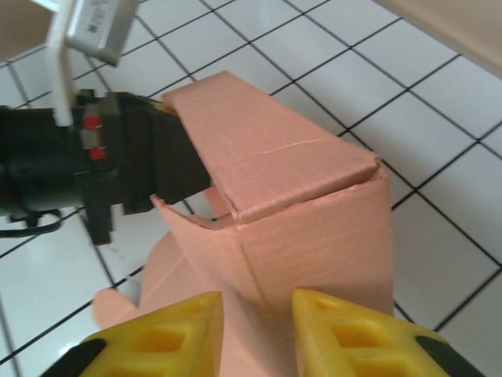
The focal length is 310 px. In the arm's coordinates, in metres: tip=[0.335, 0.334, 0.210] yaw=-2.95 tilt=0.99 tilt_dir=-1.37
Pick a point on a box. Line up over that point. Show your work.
Box: pixel (306, 236)
Spot straight below the gripper: (257, 306)
Error right in the picture: about 0.014 m
Error up in the picture: about 0.014 m
Picture right, in the arm's axes = (cos(yaw), sin(yaw)) = (cos(-2.95), sin(-2.95)) = (-0.982, -0.190)
Picture up, in the arm's axes = (-sin(yaw), cos(yaw)) = (0.190, -0.982)
Move = error right * picture right + error up * picture up = 0.014 * (-0.982, -0.190) + 0.014 * (0.190, -0.982) = (-0.011, -0.016) m
Target = tip + move = (0.335, 0.334) + (-0.011, -0.016) = (0.324, 0.318) m
Distance to move = sqrt((-0.011)^2 + (-0.016)^2) = 0.019 m
Lined up already (within 0.02 m)? 0.019 < 0.02, so yes
